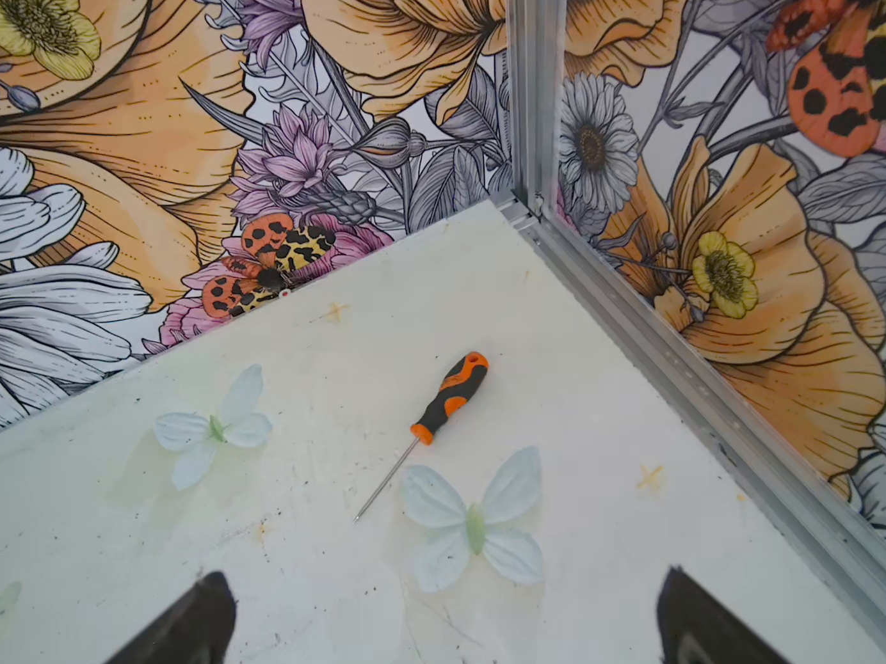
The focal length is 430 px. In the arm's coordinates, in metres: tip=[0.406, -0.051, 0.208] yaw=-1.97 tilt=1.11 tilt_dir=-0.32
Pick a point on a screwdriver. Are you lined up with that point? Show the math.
Screwdriver: pixel (461, 382)
Going straight down, the gripper lands at: (496, 650)
Gap right in the picture ≈ -0.012 m
Gap up in the picture ≈ 0.159 m
Picture right, in the arm's axes = (cos(yaw), sin(yaw)) = (cos(-1.97), sin(-1.97)) = (-0.389, -0.921)
Picture up, in the arm's axes = (-sin(yaw), cos(yaw)) = (0.921, -0.389)
Move = gap right * picture right + gap up * picture up = -0.012 * (-0.389, -0.921) + 0.159 * (0.921, -0.389) = (0.151, -0.051) m
Target = tip + move = (0.406, -0.051) + (0.151, -0.051) = (0.557, -0.102) m
Distance to move = sqrt(0.151^2 + (-0.051)^2) = 0.159 m
Lined up (within 0.02 m)? 0.159 >= 0.02, so no
